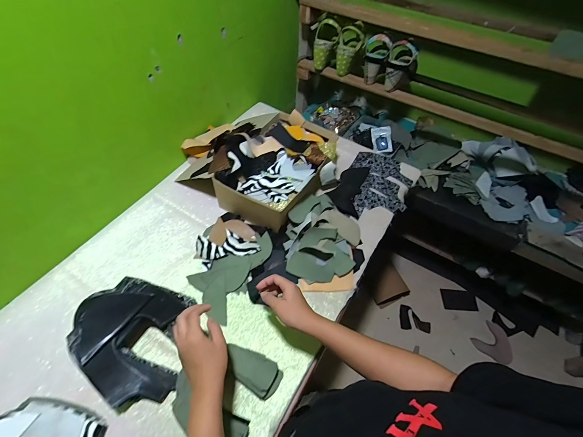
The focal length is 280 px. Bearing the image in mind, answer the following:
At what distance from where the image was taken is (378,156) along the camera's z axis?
0.87 m

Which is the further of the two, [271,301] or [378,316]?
[378,316]

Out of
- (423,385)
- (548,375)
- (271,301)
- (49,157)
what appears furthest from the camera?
(548,375)

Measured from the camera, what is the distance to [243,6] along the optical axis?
29.68 inches

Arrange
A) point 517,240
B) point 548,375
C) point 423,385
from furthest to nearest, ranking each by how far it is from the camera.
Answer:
1. point 548,375
2. point 517,240
3. point 423,385

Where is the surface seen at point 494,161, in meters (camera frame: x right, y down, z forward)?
(0.729, -0.205, 1.005)

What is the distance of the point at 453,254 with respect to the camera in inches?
49.34

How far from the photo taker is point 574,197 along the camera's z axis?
0.92 m

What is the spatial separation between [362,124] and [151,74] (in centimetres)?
75.6

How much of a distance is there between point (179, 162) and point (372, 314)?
1119mm

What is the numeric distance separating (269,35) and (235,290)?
0.78 metres

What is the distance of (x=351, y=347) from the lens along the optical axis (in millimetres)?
424

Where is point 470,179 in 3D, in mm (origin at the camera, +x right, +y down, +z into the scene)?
(623, -136, 975)

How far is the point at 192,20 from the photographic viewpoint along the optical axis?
65.0cm

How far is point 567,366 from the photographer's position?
3.883ft

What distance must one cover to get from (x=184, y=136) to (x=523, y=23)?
882mm

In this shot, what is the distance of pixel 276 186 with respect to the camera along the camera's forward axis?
0.73 m

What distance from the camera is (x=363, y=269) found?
681 millimetres

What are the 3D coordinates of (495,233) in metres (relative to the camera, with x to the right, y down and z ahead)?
(0.623, 0.047, 0.853)

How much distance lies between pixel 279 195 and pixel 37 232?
538 millimetres

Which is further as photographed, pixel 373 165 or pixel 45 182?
pixel 373 165

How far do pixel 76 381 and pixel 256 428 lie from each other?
346mm

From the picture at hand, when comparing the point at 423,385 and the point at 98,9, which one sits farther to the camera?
the point at 98,9
